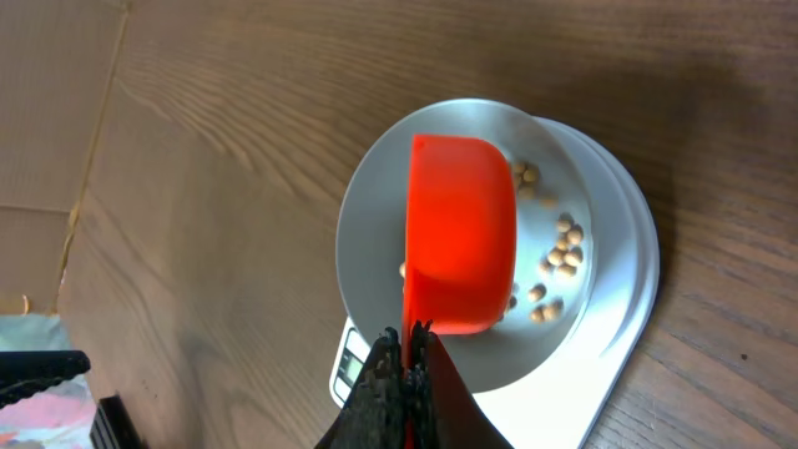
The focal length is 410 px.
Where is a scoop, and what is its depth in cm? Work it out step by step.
Position in the image: (461, 192)
Edges: (456, 333), (464, 137)
Span in pixels = √((464 − 456)² + (333 − 137)²) = 196 px
Actual span ≈ 5.5 cm
Depth = focal length × actual span ÷ span in pixels = 410 × 5.5 ÷ 196 = 11.5 cm
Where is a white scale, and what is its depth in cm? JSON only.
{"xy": [541, 410], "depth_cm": 19.3}
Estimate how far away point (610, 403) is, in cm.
19.6
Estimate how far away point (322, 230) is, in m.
0.334
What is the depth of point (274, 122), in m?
0.390
